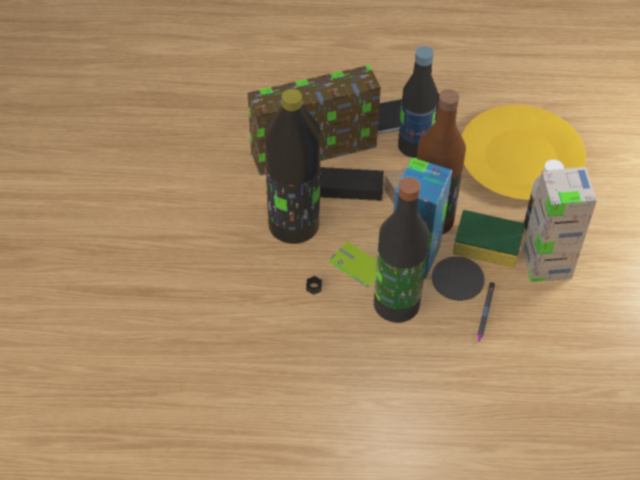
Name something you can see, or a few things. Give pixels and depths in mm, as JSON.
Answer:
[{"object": "plate", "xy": [518, 147], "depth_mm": 2074}]

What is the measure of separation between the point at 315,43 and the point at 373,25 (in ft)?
0.411

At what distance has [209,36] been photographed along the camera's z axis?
7.371 feet

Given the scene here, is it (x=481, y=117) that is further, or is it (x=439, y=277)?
(x=481, y=117)

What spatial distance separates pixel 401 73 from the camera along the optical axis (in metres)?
2.190

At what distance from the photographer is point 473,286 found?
1891 millimetres

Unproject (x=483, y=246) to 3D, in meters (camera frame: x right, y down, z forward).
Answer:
(0.269, 0.011, 1.894)

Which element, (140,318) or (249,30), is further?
(249,30)

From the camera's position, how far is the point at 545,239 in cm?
180.8

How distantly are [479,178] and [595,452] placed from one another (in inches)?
20.95

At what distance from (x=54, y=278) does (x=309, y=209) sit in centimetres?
43.6

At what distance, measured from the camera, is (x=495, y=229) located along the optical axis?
1916 millimetres

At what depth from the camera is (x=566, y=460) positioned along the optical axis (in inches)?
67.28

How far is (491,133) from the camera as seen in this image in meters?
2.090

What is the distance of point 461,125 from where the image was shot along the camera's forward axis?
2111 mm

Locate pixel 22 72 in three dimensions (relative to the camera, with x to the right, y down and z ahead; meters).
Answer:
(-0.564, -0.317, 2.184)

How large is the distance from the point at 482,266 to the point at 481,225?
6.8 centimetres

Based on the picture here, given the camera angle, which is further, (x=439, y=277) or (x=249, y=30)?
(x=249, y=30)
